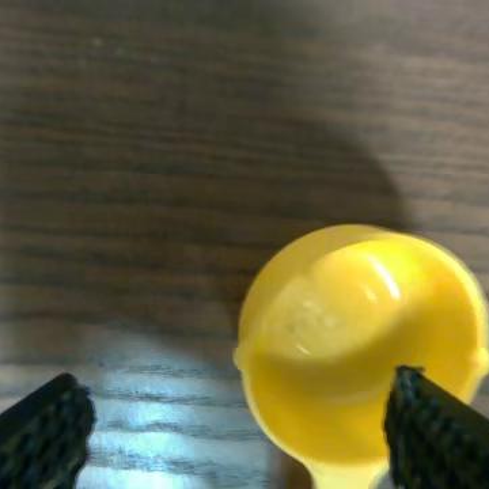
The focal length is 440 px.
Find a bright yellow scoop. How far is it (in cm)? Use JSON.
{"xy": [366, 304], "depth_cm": 13.4}
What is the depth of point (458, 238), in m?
0.147
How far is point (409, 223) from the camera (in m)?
0.144
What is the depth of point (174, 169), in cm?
13.1
